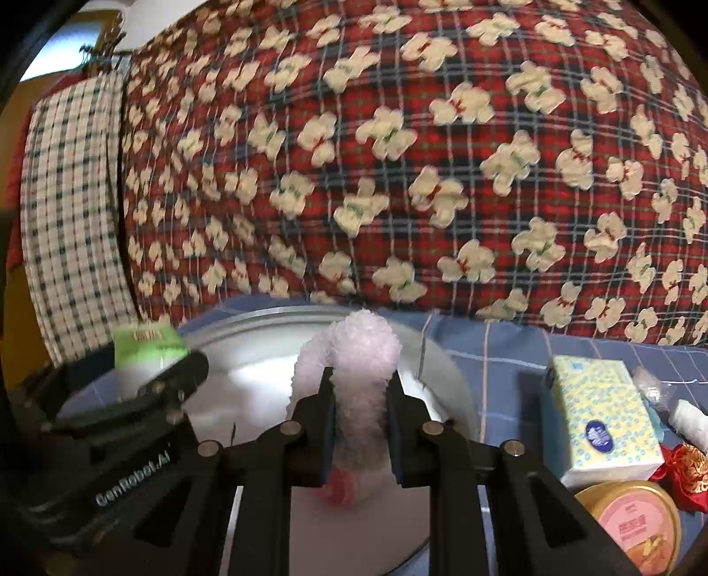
Q: Camera distance of the spot at pixel (514, 99) in metres?
A: about 0.211 m
Q: Depth of the spot at pixel (506, 501) from the viewer in metres?
A: about 0.049 m
Q: how far away is the spot at pixel (347, 534) from the spot at pixel (556, 426)
In metres, please.
A: about 0.164 m
Q: is the camera less than 0.056 m away from the spot at pixel (347, 534)
A: no
Q: What's the depth to the spot at pixel (556, 426) in metres?
A: about 0.148 m
